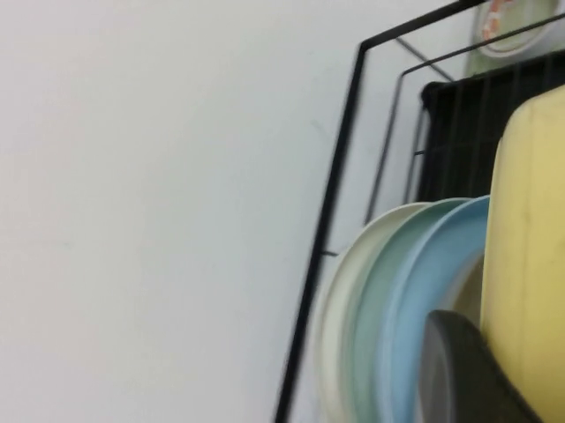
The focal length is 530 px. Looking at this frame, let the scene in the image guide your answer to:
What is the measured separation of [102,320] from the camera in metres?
0.379

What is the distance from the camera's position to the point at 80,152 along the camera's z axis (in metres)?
0.381

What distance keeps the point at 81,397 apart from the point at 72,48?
0.245m

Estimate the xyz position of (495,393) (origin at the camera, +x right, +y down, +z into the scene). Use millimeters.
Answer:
(32, 26, 81)

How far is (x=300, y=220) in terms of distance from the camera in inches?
19.05

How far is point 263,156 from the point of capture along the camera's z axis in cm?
46.7

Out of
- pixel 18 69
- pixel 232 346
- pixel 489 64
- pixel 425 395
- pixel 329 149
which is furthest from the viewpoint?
pixel 489 64

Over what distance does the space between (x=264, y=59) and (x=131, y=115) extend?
13.9 cm

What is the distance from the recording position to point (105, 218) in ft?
1.267

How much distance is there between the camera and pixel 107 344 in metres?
0.380

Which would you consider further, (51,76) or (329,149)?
(329,149)

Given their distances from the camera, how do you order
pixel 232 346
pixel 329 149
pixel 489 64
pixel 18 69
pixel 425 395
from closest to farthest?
pixel 425 395 < pixel 18 69 < pixel 232 346 < pixel 329 149 < pixel 489 64

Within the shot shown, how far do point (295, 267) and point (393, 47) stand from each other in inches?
10.86

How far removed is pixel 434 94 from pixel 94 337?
0.420 m

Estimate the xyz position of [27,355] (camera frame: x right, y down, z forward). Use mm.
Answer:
(-165, 90, 353)

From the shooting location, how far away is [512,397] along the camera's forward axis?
79 mm

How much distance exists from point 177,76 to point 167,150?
0.204 feet

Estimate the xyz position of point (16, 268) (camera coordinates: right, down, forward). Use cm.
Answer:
(-17.3, 3.3, 35.3)

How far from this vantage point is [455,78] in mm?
608

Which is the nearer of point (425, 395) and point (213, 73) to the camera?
point (425, 395)

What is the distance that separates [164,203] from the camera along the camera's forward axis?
40.9 cm

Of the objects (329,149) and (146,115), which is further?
(329,149)

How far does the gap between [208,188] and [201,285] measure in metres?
0.078
